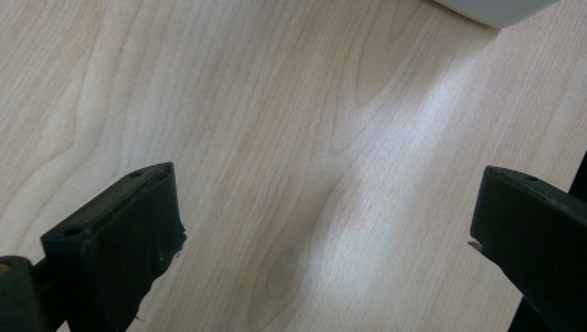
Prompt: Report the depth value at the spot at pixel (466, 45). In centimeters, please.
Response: ~16.7 cm

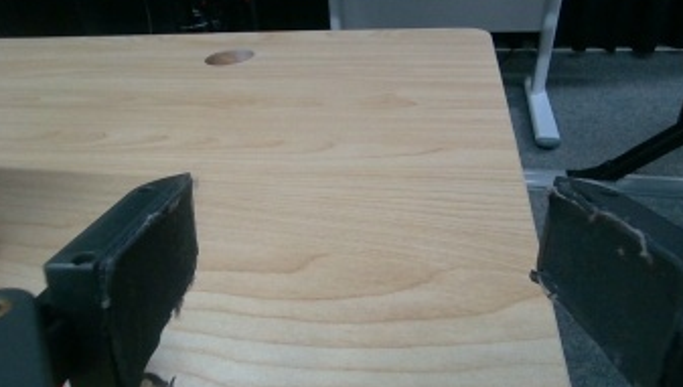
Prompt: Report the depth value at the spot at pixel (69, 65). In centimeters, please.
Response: ~44.9 cm

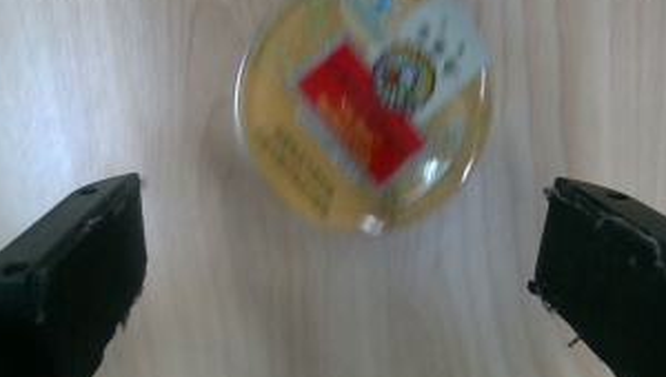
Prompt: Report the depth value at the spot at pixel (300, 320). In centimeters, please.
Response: ~16.4 cm

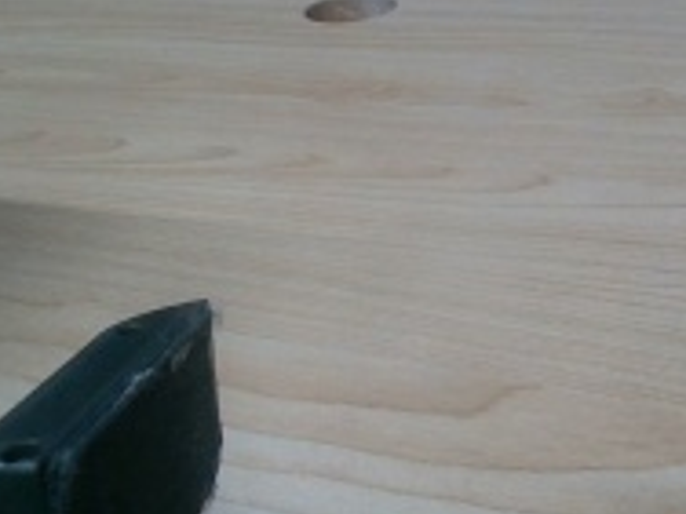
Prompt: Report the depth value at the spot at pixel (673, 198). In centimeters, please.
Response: ~24.1 cm

